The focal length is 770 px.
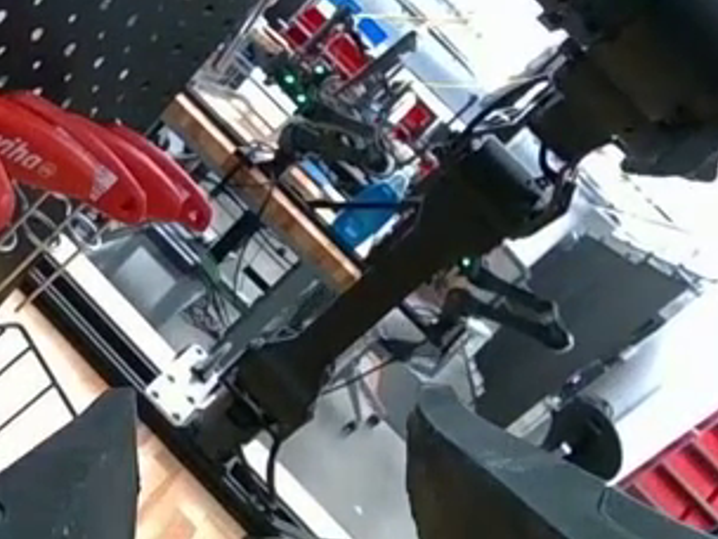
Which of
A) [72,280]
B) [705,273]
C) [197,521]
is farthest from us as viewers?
[705,273]

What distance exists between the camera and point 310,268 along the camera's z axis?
6.782 feet

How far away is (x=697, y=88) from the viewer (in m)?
0.307

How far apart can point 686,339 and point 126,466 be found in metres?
5.357

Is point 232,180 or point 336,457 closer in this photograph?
point 232,180

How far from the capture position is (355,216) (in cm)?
223.9

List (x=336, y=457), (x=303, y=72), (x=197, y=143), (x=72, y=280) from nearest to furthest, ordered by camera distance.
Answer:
1. (x=72, y=280)
2. (x=197, y=143)
3. (x=303, y=72)
4. (x=336, y=457)

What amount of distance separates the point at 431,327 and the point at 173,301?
1.232 meters

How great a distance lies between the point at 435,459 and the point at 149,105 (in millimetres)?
353

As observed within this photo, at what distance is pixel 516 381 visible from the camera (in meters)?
5.245

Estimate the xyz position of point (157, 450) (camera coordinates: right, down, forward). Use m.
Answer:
(-0.195, 0.175, 0.713)

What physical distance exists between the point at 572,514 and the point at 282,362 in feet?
2.103

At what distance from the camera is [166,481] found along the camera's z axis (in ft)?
2.252

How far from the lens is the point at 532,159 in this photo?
1.987 feet

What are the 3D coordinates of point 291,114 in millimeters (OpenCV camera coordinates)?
(-207, -457, 2287)

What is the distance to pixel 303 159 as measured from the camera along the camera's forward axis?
7.324ft

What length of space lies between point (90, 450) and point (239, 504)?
70.2 centimetres

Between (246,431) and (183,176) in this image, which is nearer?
(183,176)

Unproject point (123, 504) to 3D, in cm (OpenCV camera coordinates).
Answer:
(-2.8, 2.8, 8.7)

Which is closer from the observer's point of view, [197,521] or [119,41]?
[119,41]

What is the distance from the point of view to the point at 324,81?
233.4 centimetres

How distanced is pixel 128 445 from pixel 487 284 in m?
2.101

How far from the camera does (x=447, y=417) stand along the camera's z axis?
0.099m
